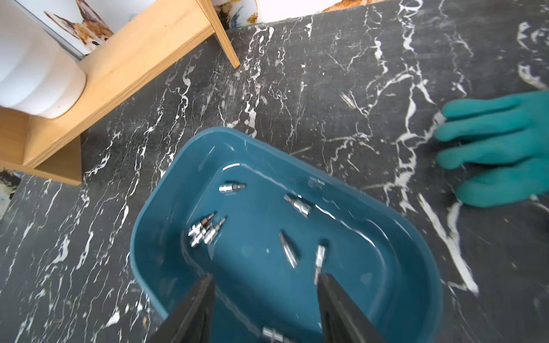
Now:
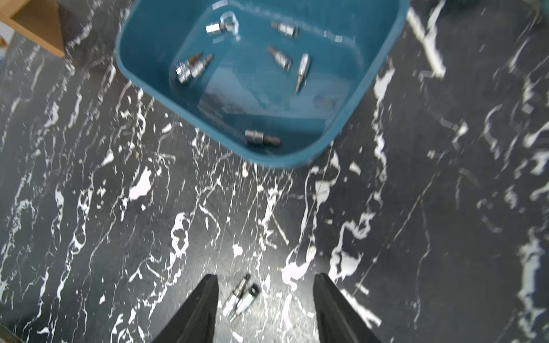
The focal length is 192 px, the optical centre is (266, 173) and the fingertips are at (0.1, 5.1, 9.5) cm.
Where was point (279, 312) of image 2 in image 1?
out of view
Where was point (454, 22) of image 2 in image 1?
[475, 227]
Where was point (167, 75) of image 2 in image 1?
[180, 236]
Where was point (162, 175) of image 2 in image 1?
out of view
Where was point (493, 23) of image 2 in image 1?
[520, 237]
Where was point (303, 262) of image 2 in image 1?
out of view
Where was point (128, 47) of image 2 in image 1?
[142, 232]
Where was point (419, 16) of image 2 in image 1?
[436, 213]
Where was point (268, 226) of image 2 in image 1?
out of view
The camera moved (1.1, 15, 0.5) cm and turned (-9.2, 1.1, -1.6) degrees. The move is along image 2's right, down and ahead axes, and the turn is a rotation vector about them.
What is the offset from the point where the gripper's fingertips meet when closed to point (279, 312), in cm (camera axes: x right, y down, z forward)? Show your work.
In image 1: out of view, so can't triangulate
Depth by eye: about 17.1 cm
Right of the camera: about 1.1 cm
Down from the camera: about 11.6 cm
Offset = (right, down, depth) - fingertips = (1.1, 11.6, 17.1) - (0.1, 5.1, 9.5) = (1.0, 6.5, 7.6) cm
Between the fingers? no
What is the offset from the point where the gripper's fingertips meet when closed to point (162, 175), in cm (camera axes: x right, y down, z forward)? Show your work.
In image 1: out of view, so can't triangulate
Depth by eye: about 23.5 cm
Right of the camera = (x - centre x) * depth / focal length = (162 - 266) * 23.5 / 192 = -12.7 cm
Down from the camera = (y - centre y) * depth / focal length = (175 - 173) * 23.5 / 192 = 0.2 cm
Offset = (right, down, depth) - fingertips = (-12.7, 0.2, 23.5) - (0.1, 5.1, 9.5) = (-12.8, -4.9, 14.0) cm
Between the fingers? no
